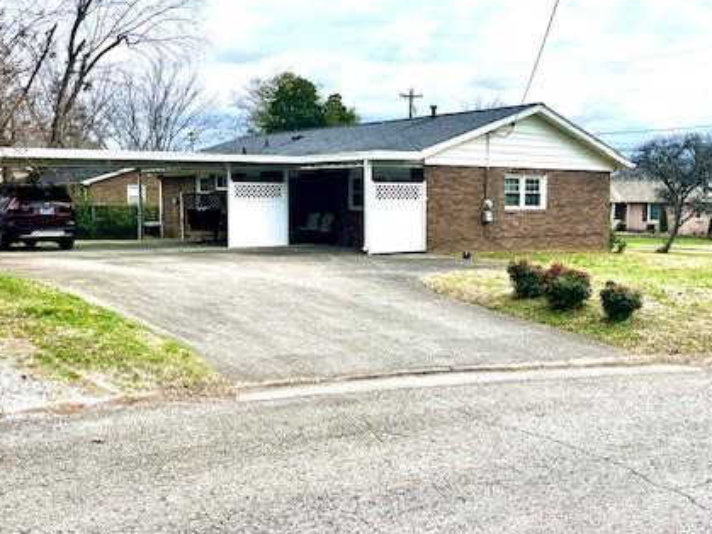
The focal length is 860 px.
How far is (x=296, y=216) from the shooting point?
24374 millimetres

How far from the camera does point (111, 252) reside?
2030 centimetres

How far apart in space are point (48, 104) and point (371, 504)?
109ft

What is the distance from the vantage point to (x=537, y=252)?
22429 mm

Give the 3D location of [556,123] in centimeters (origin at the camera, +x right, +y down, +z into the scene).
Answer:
(529, -379, 2253)

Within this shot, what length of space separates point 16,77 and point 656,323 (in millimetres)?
10478

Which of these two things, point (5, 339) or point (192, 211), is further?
point (192, 211)

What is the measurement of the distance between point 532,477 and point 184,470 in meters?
2.03

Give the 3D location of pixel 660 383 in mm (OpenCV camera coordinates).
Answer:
(2862, 1094, 8048)

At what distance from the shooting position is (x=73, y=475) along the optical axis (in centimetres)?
491

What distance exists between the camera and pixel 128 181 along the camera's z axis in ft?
122

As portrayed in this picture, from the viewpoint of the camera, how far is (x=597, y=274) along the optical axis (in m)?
16.1

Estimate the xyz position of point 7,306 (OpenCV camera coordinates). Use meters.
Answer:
(-3.80, 0.43, 9.43)

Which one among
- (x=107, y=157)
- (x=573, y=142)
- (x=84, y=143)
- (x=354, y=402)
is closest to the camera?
(x=354, y=402)

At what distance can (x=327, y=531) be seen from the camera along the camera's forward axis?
13.6ft

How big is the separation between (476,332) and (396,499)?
5726mm

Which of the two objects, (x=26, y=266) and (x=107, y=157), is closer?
(x=26, y=266)

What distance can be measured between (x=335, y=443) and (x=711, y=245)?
125 ft

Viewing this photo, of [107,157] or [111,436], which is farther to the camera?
[107,157]

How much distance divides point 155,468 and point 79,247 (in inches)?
744

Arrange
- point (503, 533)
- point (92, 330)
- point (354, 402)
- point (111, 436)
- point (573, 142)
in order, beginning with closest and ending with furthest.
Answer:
point (503, 533)
point (111, 436)
point (354, 402)
point (92, 330)
point (573, 142)

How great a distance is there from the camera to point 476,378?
318 inches

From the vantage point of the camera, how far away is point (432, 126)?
22998 millimetres
